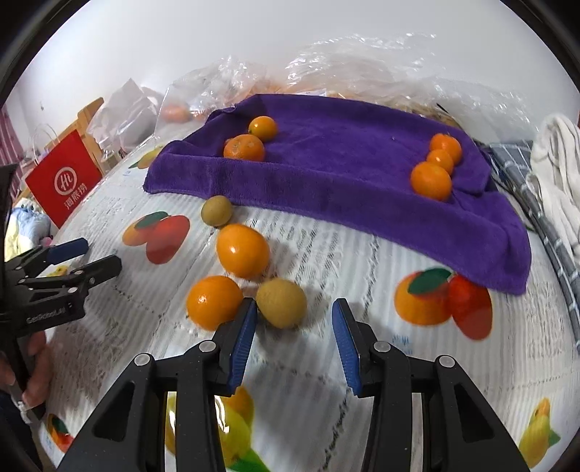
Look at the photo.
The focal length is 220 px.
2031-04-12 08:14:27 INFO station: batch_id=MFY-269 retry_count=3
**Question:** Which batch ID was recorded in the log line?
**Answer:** The recorded batch ID was MFY-269.

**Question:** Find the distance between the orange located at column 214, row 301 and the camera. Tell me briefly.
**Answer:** I'd say 10.5 centimeters.

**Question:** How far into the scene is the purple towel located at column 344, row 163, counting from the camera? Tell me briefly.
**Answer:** The depth is 20.9 centimeters.

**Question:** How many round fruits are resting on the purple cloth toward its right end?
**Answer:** Two fruits.

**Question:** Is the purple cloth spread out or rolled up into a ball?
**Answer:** The purple cloth is spread out.

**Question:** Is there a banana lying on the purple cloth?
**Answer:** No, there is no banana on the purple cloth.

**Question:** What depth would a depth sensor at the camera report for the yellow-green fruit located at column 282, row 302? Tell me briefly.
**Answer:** Somewhere near 10.9 centimeters.

